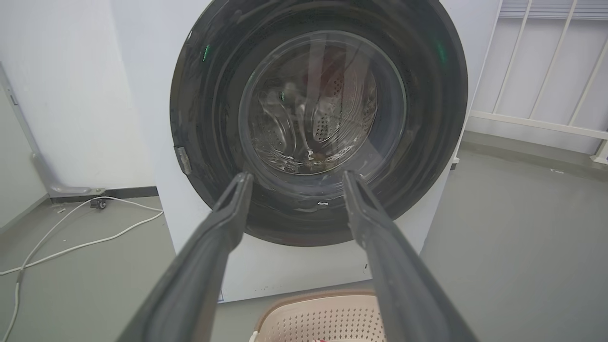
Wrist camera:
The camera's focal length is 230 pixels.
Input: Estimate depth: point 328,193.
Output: About 495 mm
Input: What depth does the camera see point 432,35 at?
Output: About 342 mm
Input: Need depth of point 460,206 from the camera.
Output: About 932 mm
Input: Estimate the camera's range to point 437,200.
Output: About 559 mm
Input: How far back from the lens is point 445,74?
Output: About 368 mm
